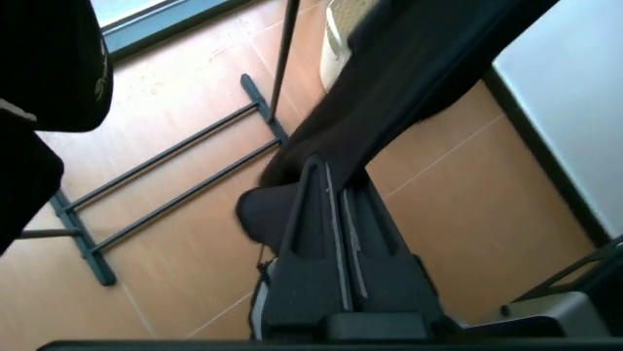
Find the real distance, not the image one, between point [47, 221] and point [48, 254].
~103 mm
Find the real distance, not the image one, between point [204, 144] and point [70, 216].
~472 mm
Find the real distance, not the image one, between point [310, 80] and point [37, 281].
~1150 mm
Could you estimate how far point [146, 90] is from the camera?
~1144 mm
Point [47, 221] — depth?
~983 mm
